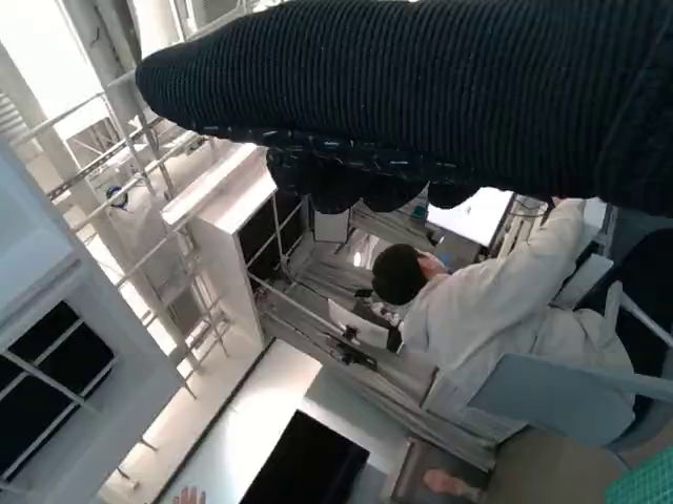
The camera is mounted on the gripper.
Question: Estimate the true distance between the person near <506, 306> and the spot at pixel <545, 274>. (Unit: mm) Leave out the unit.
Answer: 123

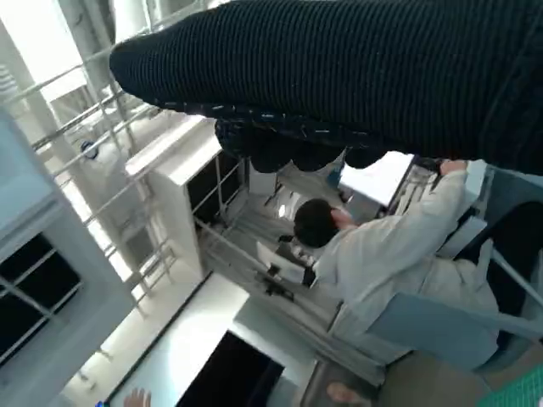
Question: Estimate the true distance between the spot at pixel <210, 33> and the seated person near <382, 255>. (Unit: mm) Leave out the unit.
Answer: 1077

